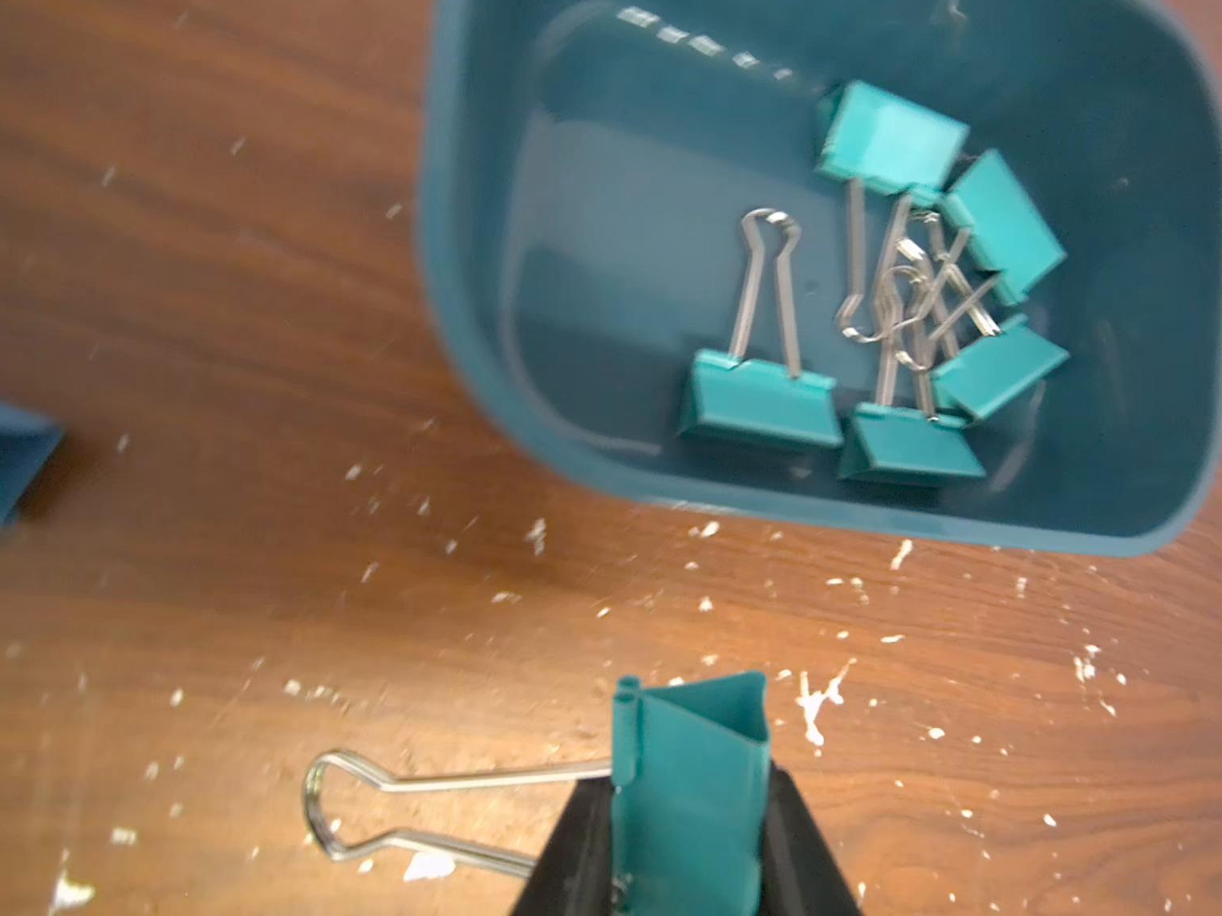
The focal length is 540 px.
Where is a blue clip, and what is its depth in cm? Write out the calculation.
Position in the image: (989, 205)
Endpoints: (965, 173), (1036, 281)
Apparent size = √((1036 − 965)² + (281 − 173)²) = 129 px
Physical size ≈ 5.2 cm
Depth = focal length × physical size / apparent size = 540 × 5.2 / 129 = 21.8 cm
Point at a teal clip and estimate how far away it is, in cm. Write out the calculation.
Position in the image: (689, 733)
Endpoints: (614, 793), (768, 793)
Apparent size = 768 − 614 = 154 px
Physical size ≈ 2.5 cm
Depth = focal length × physical size / apparent size = 540 × 2.5 / 154 = 8.8 cm
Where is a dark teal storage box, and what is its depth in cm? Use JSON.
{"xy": [631, 79], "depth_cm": 17.7}
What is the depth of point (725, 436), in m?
0.183
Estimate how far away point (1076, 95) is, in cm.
19.7
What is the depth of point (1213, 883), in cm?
29.2
